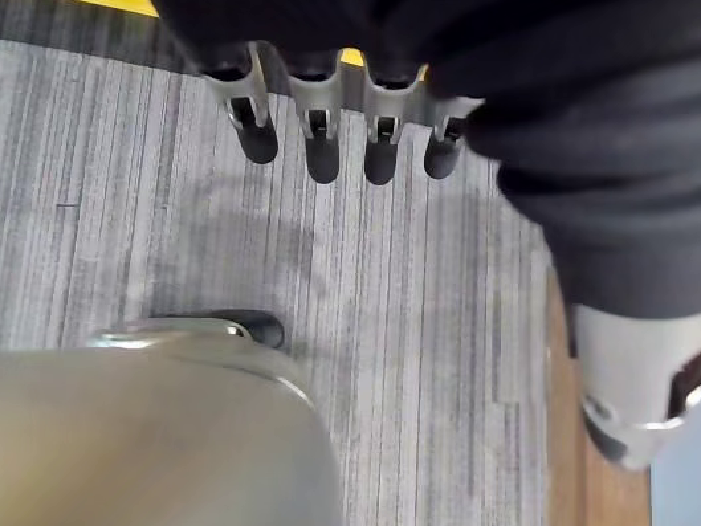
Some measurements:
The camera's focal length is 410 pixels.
Depth estimate for the surface at (286, 200), please.
a) 633 millimeters
b) 1317 millimeters
a
Depth estimate for the surface at (494, 455), please.
a) 1245 millimeters
b) 640 millimeters
b
Depth estimate for the surface at (665, 60), please.
a) 34 millimeters
b) 69 millimeters
c) 24 millimeters
d) 48 millimeters
d
Depth estimate for the surface at (337, 194), please.
a) 652 millimeters
b) 1721 millimeters
c) 1059 millimeters
a
Depth estimate for the surface at (443, 135), please.
a) 311 millimeters
b) 99 millimeters
c) 175 millimeters
d) 550 millimeters
c
Depth estimate for the surface at (199, 236), please.
a) 603 millimeters
b) 1037 millimeters
a
Report the depth value at the surface at (133, 109).
a) 1072 millimeters
b) 609 millimeters
b
